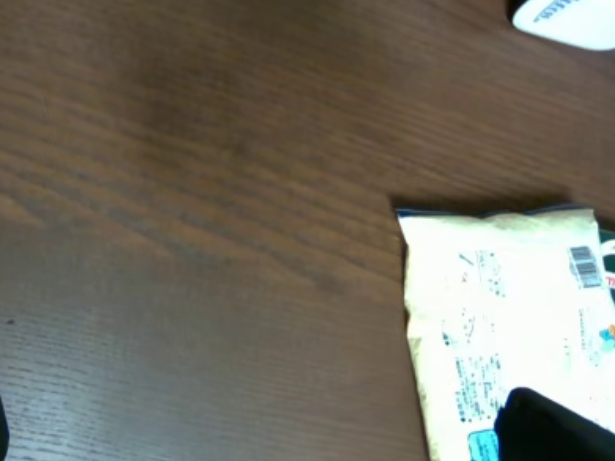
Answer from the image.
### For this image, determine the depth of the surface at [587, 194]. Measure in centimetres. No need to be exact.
38

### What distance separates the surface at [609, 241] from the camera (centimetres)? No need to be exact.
36

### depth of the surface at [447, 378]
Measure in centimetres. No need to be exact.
31

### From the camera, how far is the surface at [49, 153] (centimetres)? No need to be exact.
27

